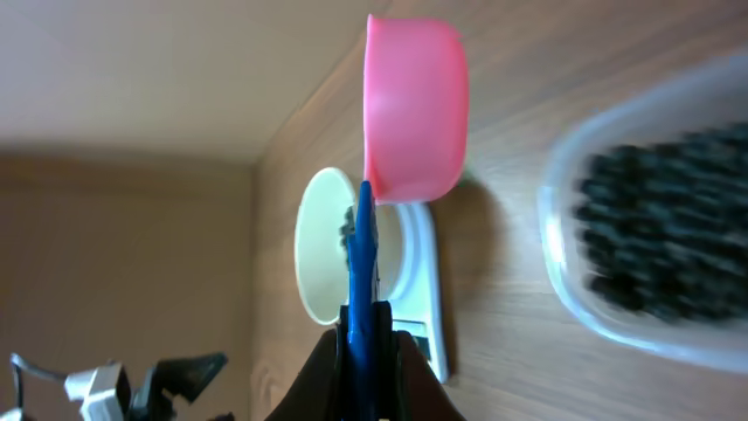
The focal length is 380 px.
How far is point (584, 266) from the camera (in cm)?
20.1
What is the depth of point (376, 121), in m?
0.127
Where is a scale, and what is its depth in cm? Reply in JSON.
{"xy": [409, 269], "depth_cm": 38.9}
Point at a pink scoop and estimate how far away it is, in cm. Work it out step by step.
Location: (416, 94)
Edges: (364, 109), (468, 109)
Apparent size = 468 − 364 = 104 px
Actual size ≈ 3.6 cm
Depth = focal length × actual size ÷ apparent size = 380 × 3.6 ÷ 104 = 13.2 cm
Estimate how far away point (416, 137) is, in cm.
12.7
